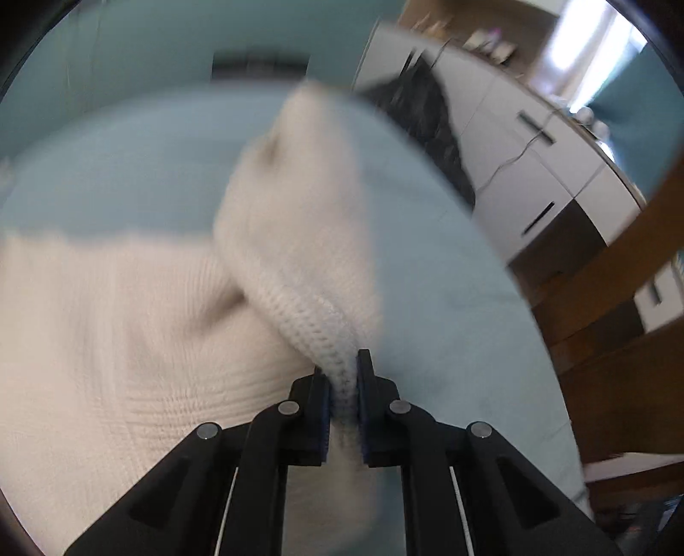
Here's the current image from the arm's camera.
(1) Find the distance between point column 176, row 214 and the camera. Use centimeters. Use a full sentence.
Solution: In this image, the depth of point column 176, row 214 is roughly 27.1 cm.
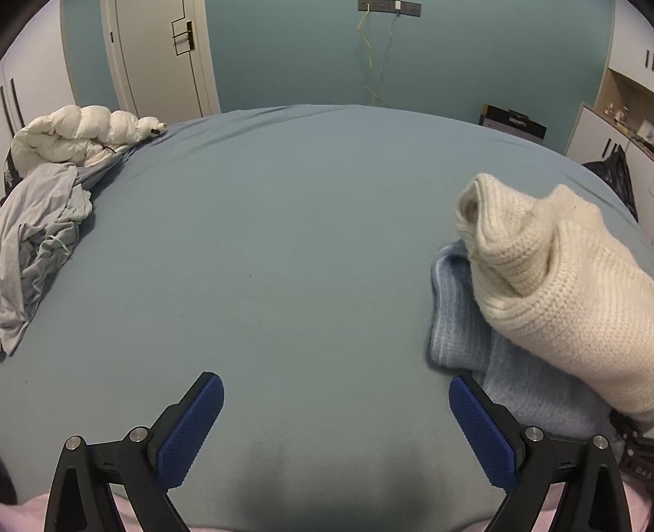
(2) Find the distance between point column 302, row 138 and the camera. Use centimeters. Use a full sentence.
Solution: In this image, the depth of point column 302, row 138 is roughly 56.1 cm.
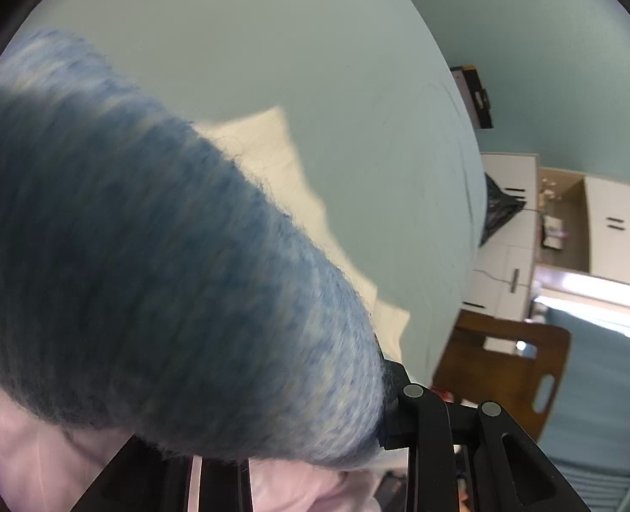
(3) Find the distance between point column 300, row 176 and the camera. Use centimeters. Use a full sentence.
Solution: In this image, the depth of point column 300, row 176 is roughly 26.0 cm.
